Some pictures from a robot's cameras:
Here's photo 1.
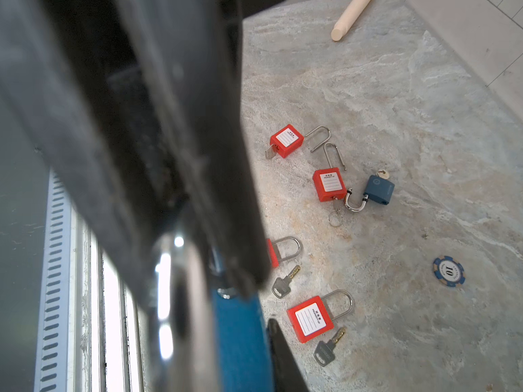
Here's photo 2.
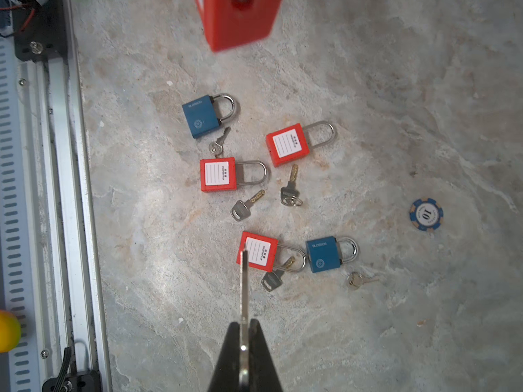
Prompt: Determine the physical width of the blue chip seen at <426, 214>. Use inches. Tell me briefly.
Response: Around 1.7 inches, I'd say.

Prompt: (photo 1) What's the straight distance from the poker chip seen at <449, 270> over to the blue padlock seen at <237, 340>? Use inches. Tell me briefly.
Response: About 15.8 inches.

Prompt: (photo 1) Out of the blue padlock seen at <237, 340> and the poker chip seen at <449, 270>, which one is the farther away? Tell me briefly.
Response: I think the poker chip.

